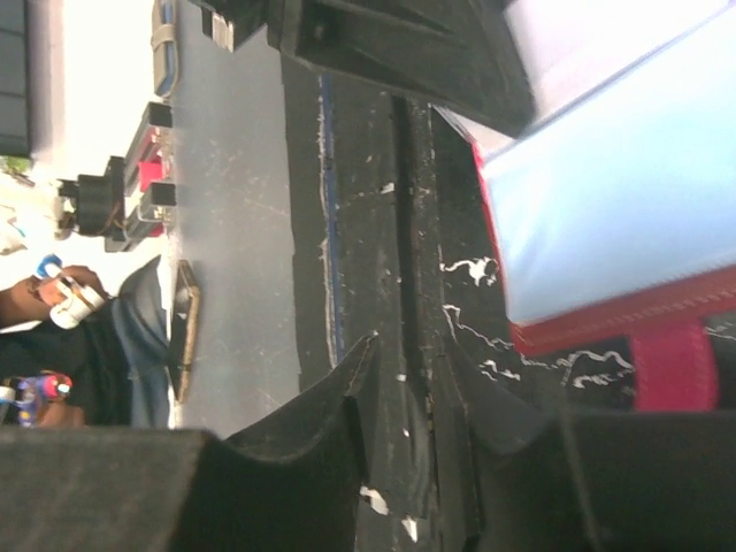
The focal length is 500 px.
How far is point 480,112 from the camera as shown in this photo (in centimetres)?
16.3

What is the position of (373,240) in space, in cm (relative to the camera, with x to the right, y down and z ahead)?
(0.3, -1.9, 26.9)

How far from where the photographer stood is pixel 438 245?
22.0 cm

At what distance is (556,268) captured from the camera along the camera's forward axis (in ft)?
0.510

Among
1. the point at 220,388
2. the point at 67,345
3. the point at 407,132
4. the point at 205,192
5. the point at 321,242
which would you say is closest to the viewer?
the point at 407,132

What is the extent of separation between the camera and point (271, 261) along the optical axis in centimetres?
38.7

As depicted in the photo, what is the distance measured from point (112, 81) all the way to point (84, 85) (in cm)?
9.9

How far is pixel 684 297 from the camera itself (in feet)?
0.404

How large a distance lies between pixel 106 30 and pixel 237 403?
7.075 feet

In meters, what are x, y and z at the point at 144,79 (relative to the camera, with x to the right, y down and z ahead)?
(-0.907, -0.800, 2.115)

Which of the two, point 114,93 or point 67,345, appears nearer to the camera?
point 67,345

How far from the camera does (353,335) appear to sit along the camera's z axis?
285 millimetres

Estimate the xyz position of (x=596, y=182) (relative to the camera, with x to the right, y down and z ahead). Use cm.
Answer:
(6.8, -2.8, 14.3)

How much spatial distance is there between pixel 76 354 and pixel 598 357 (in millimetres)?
1080

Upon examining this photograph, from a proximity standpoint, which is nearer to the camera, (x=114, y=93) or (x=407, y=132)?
(x=407, y=132)

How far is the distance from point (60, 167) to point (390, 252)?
212.4 centimetres

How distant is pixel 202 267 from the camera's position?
56.4cm

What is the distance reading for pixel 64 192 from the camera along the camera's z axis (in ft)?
3.003

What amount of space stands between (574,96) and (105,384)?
1076 mm

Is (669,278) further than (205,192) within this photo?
No

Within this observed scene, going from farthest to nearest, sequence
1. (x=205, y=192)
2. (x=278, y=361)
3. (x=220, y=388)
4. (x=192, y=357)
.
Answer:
1. (x=192, y=357)
2. (x=205, y=192)
3. (x=220, y=388)
4. (x=278, y=361)

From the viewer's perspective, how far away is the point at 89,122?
80.39 inches

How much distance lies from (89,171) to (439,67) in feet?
7.229
